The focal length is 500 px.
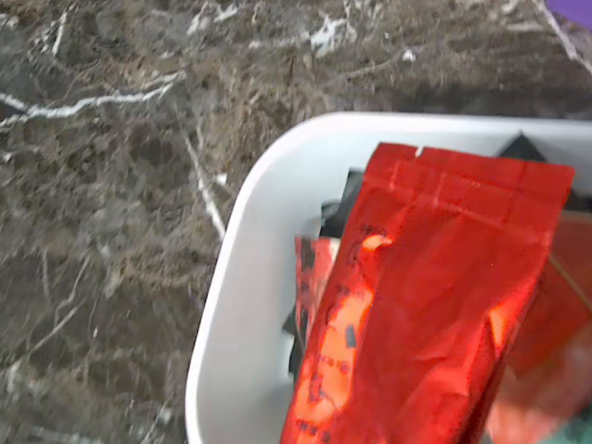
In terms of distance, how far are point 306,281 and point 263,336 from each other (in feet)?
0.110

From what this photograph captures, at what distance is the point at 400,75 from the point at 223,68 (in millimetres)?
136

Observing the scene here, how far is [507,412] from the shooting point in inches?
6.73

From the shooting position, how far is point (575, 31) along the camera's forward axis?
9.80 inches

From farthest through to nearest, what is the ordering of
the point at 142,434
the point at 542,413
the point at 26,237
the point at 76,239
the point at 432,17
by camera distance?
the point at 26,237, the point at 76,239, the point at 142,434, the point at 432,17, the point at 542,413

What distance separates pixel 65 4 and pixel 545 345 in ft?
1.580

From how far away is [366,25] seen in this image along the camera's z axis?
322 mm

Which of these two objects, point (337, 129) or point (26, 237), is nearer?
point (337, 129)

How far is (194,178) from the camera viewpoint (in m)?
0.359

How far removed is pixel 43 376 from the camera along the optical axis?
0.376m

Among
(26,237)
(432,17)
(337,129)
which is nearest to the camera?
(337,129)

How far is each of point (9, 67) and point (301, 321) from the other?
38.9 centimetres

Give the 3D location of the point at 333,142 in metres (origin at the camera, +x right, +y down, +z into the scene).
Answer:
(0.019, -0.034, 0.237)

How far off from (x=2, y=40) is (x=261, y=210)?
15.49 inches

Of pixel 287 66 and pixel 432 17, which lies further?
pixel 287 66

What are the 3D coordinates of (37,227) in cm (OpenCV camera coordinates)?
(-18.5, 0.5, 42.3)

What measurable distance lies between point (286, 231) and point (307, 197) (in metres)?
0.020

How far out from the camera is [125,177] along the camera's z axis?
0.392m

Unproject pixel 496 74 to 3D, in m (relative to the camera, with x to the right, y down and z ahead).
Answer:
(0.113, -0.077, 0.267)

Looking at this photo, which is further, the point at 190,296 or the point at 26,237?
the point at 26,237

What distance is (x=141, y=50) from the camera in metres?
0.423

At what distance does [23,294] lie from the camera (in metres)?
0.409

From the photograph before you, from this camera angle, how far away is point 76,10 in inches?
18.93
